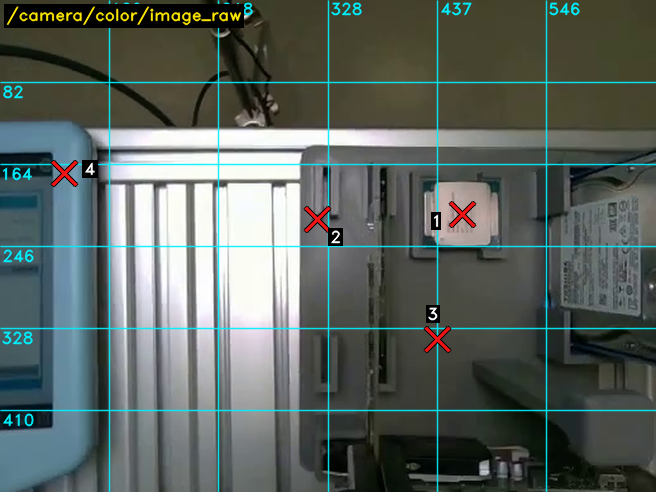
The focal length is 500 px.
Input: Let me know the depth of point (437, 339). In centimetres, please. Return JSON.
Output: {"result_cm": 33.2}
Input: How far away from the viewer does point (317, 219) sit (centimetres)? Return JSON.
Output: {"result_cm": 33.2}
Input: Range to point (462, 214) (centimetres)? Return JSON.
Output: {"result_cm": 32.4}
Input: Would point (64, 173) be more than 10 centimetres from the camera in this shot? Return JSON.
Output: {"result": true}
